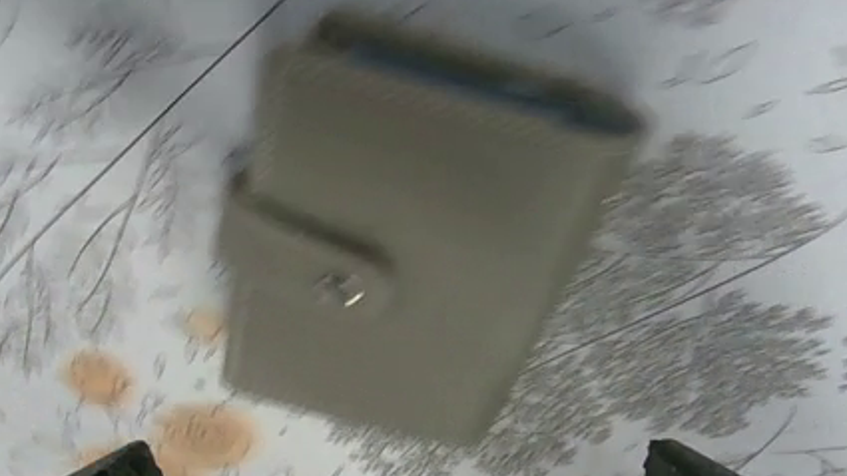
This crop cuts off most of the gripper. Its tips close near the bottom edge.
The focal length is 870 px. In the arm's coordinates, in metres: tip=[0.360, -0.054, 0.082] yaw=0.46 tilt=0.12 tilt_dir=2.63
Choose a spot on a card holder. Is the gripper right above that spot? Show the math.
Card holder: at (443, 156)
Where the gripper would land: (422, 239)
Error right in the picture ≈ 0.004 m
Error up in the picture ≈ 0.021 m
Picture right, in the arm's axes = (cos(yaw), sin(yaw)) = (cos(0.46), sin(0.46)) = (0.896, 0.444)
Picture up, in the arm's axes = (-sin(yaw), cos(yaw)) = (-0.444, 0.896)
Move = error right × picture right + error up × picture up = 0.004 × (0.896, 0.444) + 0.021 × (-0.444, 0.896) = (-0.006, 0.021) m
Goal = tip + move = (0.360, -0.054) + (-0.006, 0.021) = (0.354, -0.033) m
Distance to move = √((-0.006)² + 0.021²) = 0.022 m
Lined up (within 0.02 m)? 0.022 ≥ 0.02, so no
